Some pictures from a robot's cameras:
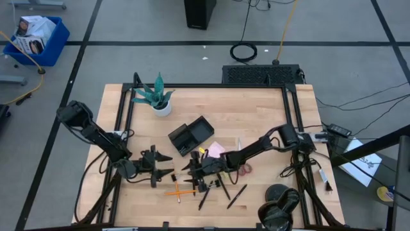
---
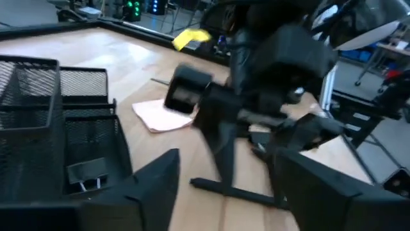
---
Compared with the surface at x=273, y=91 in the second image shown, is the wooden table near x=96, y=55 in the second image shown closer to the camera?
nope
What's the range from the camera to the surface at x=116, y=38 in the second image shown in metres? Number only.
0.62
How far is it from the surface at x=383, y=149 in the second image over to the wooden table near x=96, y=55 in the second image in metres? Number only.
2.92
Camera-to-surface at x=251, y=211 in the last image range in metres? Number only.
0.22
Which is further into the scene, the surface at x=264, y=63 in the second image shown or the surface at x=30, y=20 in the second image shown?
surface at x=30, y=20 in the second image shown
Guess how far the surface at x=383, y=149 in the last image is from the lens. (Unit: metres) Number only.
2.29
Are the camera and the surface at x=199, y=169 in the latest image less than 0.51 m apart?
yep
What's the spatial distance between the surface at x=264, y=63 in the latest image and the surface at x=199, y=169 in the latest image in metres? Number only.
0.15
